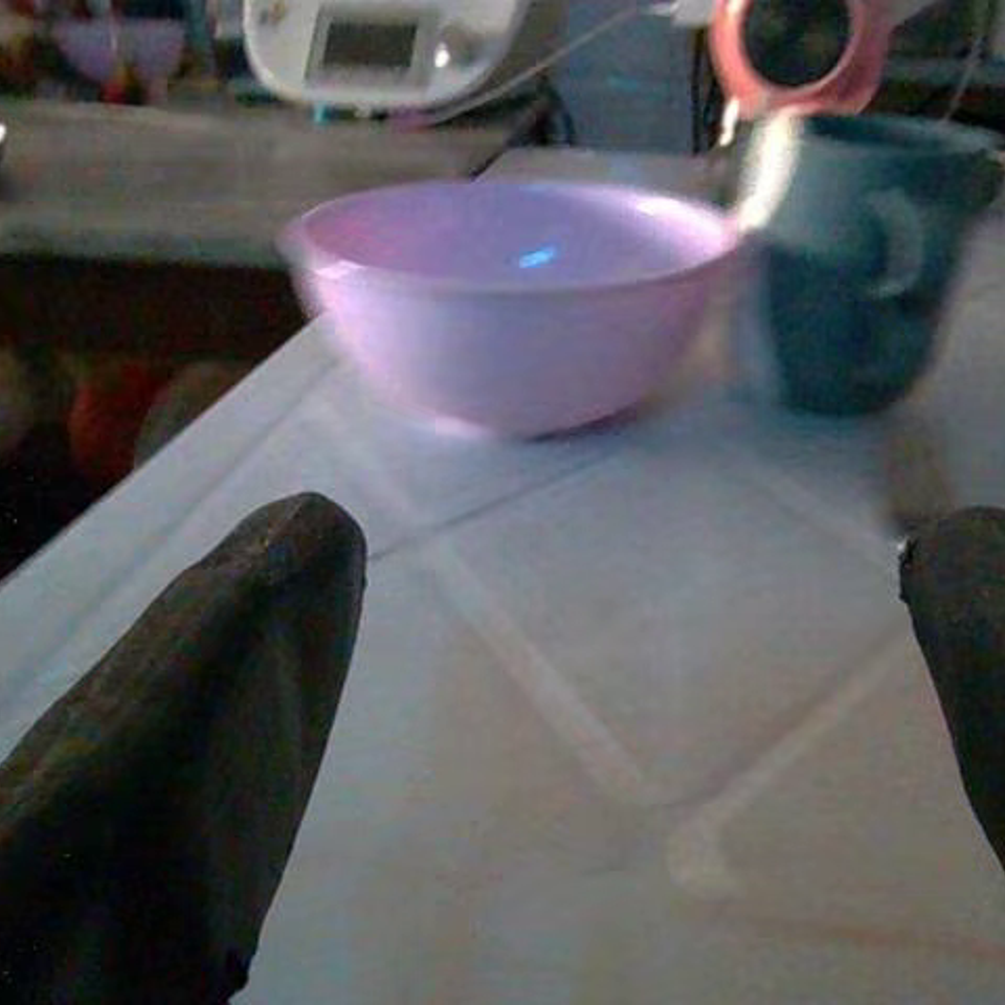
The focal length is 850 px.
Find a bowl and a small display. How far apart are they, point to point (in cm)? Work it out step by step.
Bowl: pixel (97, 47), depth ~ 92.3 cm
Small display: pixel (382, 47), depth ~ 79.8 cm
Offset in the image plane ~ 34.2 cm
Depth offset = 92.3 - 79.8 = 12.5 cm
Straight-line distance = sqrt(offset in the image plane**2 + depth offset**2) = sqrt(34.2**2 + 12.5**2) = 36.4 cm
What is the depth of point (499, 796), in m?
0.148
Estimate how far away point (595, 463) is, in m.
0.247
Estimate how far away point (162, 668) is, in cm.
6.5
